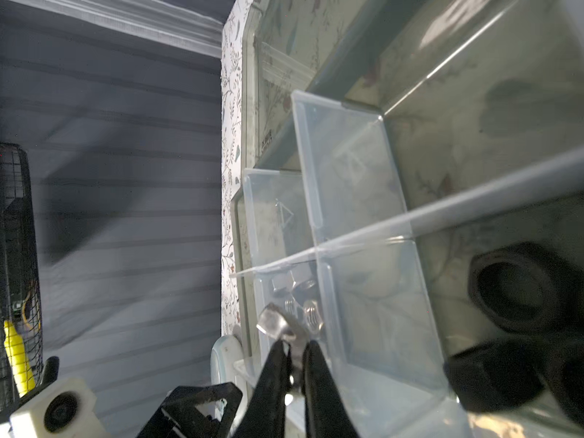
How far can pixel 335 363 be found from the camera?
8.1 centimetres

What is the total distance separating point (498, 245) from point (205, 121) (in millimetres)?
557

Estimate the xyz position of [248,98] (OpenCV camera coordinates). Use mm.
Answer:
(-55, -142, 308)

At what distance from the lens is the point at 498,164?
0.282ft

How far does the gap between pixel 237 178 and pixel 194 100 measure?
0.811ft

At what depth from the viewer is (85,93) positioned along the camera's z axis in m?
0.442

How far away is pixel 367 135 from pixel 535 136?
0.200ft

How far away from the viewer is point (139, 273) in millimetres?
520

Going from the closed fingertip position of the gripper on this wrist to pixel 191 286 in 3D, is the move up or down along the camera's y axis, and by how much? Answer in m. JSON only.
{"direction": "down", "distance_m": 0.095}

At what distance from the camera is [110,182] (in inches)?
18.72

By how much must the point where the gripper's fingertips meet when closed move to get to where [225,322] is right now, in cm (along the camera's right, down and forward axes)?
(-13.4, 14.2, 39.8)

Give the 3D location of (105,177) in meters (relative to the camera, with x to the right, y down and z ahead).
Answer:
(-0.351, -0.074, 0.472)

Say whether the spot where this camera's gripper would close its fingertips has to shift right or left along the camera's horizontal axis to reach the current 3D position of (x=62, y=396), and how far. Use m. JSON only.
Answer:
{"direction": "left", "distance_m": 0.160}

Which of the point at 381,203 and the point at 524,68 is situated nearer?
the point at 524,68

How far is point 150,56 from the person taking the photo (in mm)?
477

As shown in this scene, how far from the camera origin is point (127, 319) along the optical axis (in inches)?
20.49

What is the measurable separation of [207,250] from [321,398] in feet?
1.793

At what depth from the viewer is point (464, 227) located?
0.097 meters

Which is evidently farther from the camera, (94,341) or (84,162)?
(94,341)

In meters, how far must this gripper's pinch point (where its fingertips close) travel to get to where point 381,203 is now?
0.069

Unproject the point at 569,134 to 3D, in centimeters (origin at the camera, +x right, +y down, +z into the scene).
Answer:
(8.2, -2.3, 7.0)

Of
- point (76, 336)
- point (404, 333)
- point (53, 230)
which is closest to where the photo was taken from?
point (404, 333)

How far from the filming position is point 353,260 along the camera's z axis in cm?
9.6

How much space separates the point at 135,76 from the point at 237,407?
0.541 meters

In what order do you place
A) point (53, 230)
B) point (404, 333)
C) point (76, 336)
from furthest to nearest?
point (76, 336), point (53, 230), point (404, 333)

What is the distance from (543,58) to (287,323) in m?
0.120

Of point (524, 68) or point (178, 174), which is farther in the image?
point (178, 174)
